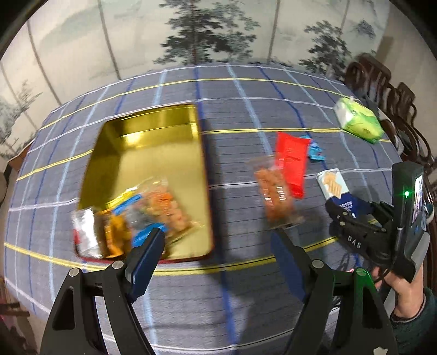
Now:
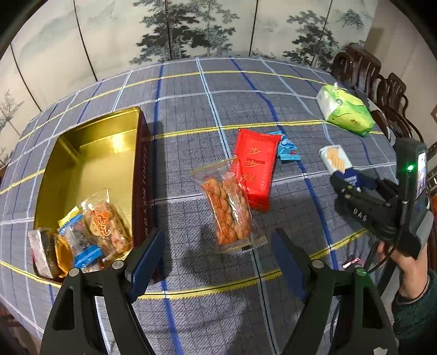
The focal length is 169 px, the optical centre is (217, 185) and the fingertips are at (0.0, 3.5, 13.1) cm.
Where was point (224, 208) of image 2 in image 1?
[273, 193]
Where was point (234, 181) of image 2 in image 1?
[280, 172]
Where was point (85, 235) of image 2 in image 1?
[146, 214]
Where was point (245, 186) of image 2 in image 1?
[286, 177]
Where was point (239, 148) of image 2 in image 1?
[279, 147]
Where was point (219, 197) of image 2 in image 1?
[269, 184]
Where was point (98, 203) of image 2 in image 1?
[157, 185]
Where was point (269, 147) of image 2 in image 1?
[302, 148]
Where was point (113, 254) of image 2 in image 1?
[175, 232]
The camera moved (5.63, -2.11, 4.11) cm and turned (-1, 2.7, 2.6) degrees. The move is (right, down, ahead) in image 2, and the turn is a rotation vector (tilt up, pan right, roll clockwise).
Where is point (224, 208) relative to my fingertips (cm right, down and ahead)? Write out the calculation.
Same point in image 1: (273, 193)
Lens distortion: too large to triangulate
Depth ≈ 16.9 cm
Right of the camera = (x − centre x) × depth / focal length = (224 − 217) × 16.9 / 169 = 0.7 cm
Down from the camera = (y − centre y) × depth / focal length = (208 − 185) × 16.9 / 169 = 2.3 cm
Offset = (right, down, depth) − fingertips = (0.7, 2.3, 16.9) − (0.0, 3.5, 13.1) = (0.7, -1.2, 3.8) cm
Between the fingers? no
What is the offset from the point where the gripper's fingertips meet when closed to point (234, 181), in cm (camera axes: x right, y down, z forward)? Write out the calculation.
Same point in image 1: (280, 172)
Lens distortion: too large to triangulate
Depth ≈ 18.2 cm
Right of the camera = (x − centre x) × depth / focal length = (234 − 217) × 18.2 / 169 = 1.8 cm
Down from the camera = (y − centre y) × depth / focal length = (181 − 185) × 18.2 / 169 = -0.4 cm
Offset = (right, down, depth) − fingertips = (1.8, -0.4, 18.2) − (0.0, 3.5, 13.1) = (1.8, -3.9, 5.1) cm
Between the fingers? no
